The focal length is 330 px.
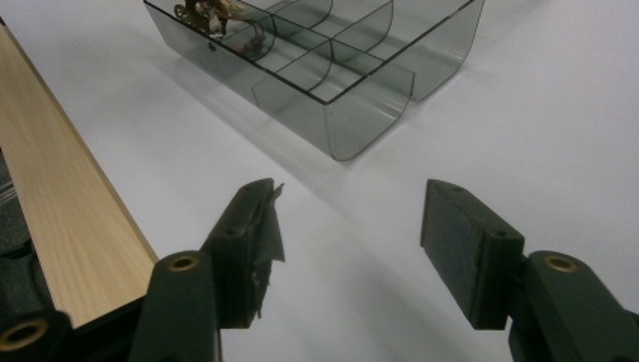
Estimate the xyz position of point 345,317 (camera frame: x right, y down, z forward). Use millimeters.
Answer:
(10, 52, 126)

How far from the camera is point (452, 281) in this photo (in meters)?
0.08

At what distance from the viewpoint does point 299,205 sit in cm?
16.0

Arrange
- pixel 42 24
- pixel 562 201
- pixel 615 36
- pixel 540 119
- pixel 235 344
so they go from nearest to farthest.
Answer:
1. pixel 235 344
2. pixel 562 201
3. pixel 540 119
4. pixel 615 36
5. pixel 42 24

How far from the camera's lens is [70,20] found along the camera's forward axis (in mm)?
331

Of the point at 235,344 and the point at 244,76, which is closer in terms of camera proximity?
the point at 235,344

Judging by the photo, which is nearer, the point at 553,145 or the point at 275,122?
the point at 553,145

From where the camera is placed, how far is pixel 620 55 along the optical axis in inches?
7.88

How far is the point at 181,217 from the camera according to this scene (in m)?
0.16

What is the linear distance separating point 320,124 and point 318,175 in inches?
1.26

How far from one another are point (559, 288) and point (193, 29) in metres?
0.20

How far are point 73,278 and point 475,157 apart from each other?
0.720 feet

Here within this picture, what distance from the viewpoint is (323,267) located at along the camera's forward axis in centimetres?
13.9

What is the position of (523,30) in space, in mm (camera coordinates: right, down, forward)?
(143, -104, 226)

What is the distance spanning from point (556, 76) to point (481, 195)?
0.11m

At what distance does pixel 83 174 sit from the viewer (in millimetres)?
220

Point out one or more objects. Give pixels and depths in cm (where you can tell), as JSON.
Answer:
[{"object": "trinket", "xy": [207, 14]}, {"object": "box", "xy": [362, 113], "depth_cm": 15.3}]

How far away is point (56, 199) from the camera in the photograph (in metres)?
0.21
